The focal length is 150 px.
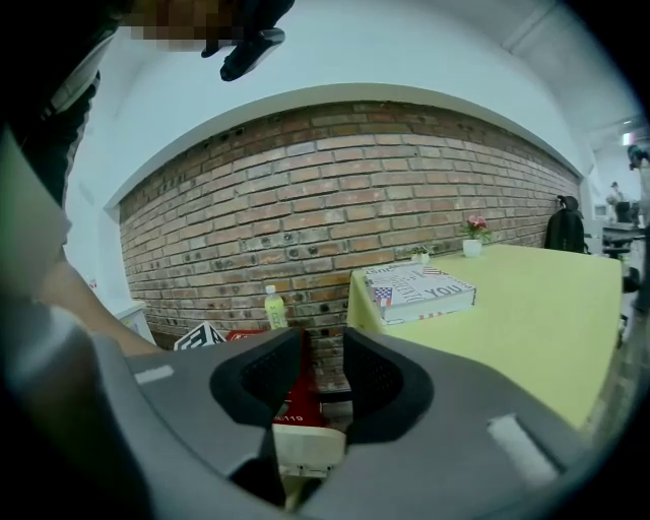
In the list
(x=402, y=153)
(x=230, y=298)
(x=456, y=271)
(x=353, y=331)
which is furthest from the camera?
(x=230, y=298)

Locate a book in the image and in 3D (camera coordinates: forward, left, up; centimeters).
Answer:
[420,288], at (24.0, -16.7, -6.0)

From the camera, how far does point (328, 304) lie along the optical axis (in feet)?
1.966

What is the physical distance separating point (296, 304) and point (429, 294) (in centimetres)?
50.2

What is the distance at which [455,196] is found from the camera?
1.740 feet

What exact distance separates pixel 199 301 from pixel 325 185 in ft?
2.627

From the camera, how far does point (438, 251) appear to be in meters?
0.560

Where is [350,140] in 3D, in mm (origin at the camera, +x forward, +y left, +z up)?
(523, -102, 452)

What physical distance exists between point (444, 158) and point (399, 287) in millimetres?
669

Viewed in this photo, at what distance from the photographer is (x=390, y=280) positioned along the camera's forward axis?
308mm

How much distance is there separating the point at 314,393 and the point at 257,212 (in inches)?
34.95

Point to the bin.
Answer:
[304,447]

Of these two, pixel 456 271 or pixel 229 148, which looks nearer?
pixel 456 271

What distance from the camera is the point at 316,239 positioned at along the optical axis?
572 mm

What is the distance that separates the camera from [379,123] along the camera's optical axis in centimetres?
50.7

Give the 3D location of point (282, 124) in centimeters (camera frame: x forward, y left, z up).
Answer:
(52.1, 17.8, 55.0)

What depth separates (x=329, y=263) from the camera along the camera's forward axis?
1.906 ft

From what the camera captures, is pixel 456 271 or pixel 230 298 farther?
pixel 230 298

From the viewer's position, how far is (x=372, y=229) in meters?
0.561
